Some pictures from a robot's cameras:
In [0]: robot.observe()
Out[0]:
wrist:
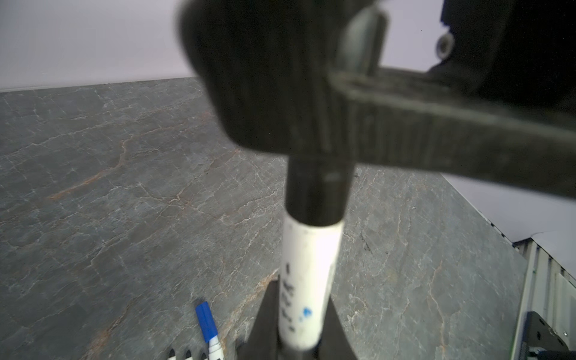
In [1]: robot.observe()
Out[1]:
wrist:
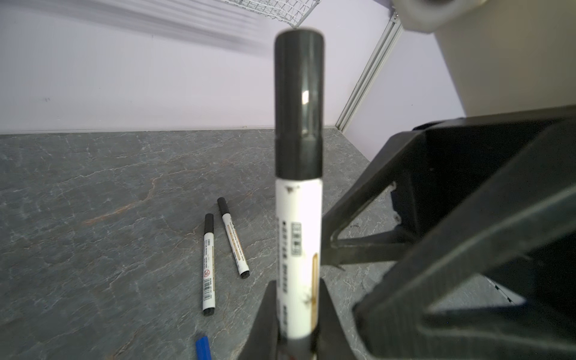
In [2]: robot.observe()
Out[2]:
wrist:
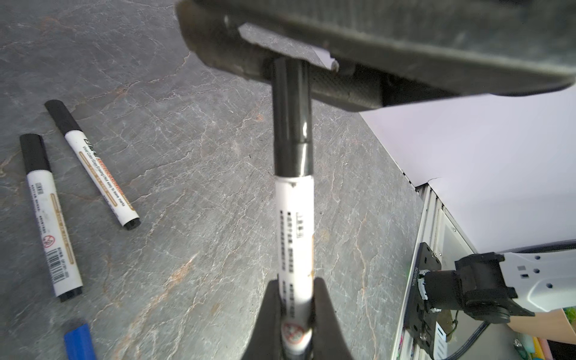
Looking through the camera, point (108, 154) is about 21.0 centimetres away.
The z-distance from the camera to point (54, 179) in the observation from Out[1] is 29.6 centimetres.
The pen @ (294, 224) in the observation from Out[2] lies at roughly 6.2 centimetres from the camera.
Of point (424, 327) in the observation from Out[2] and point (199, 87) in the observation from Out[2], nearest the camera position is point (199, 87) in the observation from Out[2].
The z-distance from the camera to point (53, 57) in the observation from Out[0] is 31.5 centimetres.
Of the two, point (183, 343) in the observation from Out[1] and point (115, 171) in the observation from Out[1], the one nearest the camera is point (183, 343) in the observation from Out[1].
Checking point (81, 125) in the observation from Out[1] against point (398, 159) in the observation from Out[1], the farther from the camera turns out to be point (81, 125) in the observation from Out[1].
